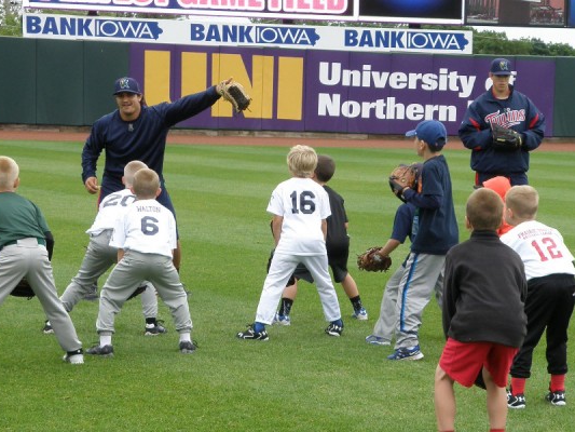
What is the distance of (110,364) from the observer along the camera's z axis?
39.9ft

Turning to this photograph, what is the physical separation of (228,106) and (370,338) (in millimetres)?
37188

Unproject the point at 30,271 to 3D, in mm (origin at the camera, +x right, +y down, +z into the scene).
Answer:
(-1617, 350, 11611)

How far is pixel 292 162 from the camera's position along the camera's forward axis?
13.6m

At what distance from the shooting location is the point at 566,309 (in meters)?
10.6

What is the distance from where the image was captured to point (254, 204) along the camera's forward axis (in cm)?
2729

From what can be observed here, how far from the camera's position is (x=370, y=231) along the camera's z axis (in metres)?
23.3

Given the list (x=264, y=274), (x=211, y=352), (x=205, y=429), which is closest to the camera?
(x=205, y=429)

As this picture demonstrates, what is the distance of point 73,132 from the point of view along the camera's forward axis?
49.7 metres

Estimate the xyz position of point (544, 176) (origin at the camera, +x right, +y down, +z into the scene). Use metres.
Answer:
(5.06, -0.78, 36.38)

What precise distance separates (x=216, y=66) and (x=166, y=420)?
39.9 metres

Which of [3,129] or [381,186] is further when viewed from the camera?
[3,129]

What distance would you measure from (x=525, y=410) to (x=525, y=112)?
5.64 meters

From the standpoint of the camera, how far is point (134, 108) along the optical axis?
14903 mm

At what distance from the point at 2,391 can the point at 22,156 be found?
28.0 meters

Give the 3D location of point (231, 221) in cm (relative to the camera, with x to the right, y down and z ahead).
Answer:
(-74, 8, 2437)

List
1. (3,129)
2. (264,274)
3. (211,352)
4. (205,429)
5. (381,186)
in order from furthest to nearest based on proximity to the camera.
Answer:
(3,129), (381,186), (264,274), (211,352), (205,429)

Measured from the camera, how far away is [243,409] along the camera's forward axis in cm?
1041

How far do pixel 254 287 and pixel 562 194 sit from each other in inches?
585

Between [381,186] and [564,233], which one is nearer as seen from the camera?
[564,233]

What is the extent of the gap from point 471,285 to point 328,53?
135 ft

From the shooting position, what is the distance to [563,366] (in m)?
10.8

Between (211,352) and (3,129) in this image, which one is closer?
(211,352)
